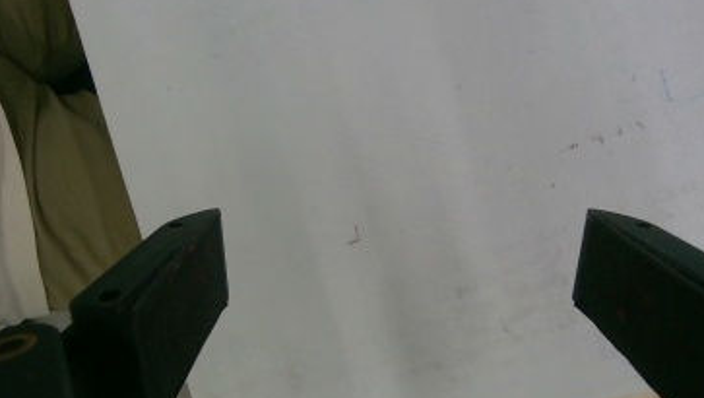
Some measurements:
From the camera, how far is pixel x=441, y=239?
Roughly 191 mm.

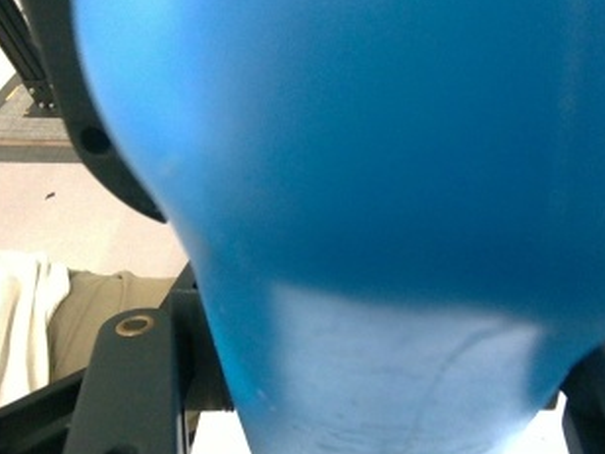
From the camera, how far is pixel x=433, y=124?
Roughly 36 mm.

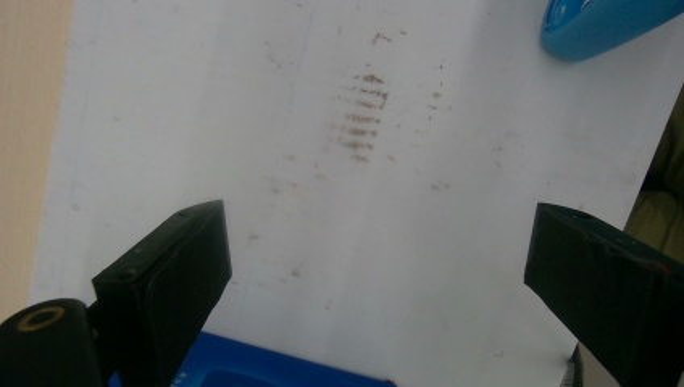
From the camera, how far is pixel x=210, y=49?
Roughly 294 mm.

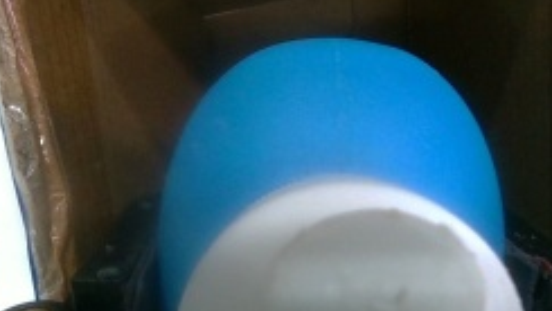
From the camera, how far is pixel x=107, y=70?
Roughly 108 mm.

